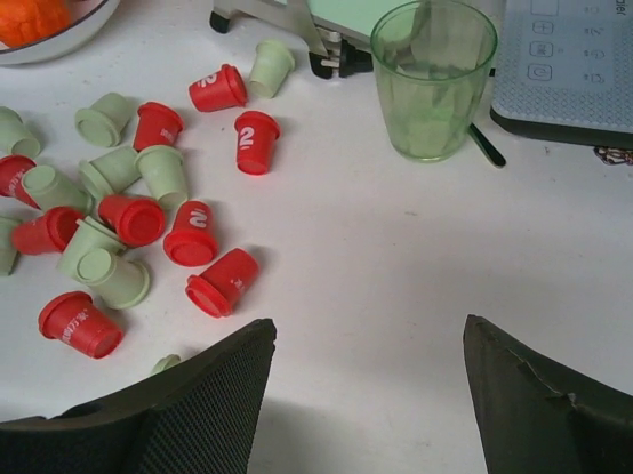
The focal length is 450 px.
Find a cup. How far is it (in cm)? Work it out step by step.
Position in the image: (70, 319)
Edge pixels: (51, 300), (105, 354)
Apparent size = √((105 − 51)² + (354 − 300)²) = 76 px
Actual size ≈ 4.8 cm
Distance from the camera = focal length × actual size ÷ apparent size = 450 × 4.8 ÷ 76 = 28.4 cm
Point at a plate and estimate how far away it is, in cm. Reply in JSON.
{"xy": [37, 50], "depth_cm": 41.7}
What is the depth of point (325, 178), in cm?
36.0
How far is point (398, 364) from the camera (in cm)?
28.8
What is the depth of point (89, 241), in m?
0.314
